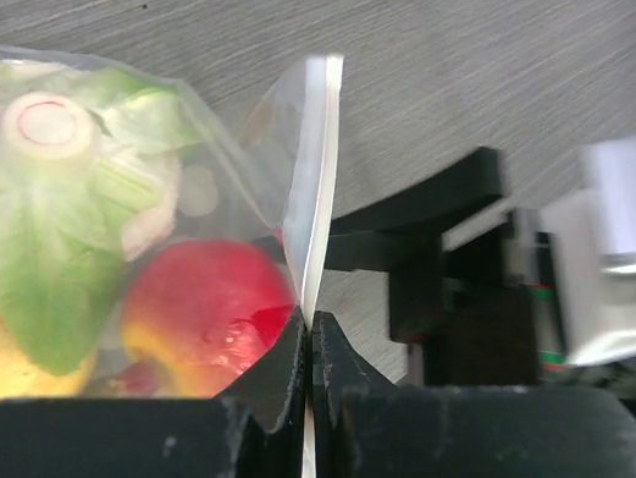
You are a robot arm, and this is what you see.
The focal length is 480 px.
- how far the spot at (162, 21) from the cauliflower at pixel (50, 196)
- It's about 14.2 centimetres.
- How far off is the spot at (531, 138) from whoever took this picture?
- 46.2 centimetres from the camera.
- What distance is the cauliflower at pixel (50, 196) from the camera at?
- About 20.2 centimetres.
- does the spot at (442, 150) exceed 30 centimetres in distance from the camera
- Yes
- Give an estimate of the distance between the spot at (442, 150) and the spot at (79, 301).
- Straight line: 30.6 centimetres.
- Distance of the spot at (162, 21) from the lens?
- The spot at (162, 21) sits about 28.8 centimetres away.
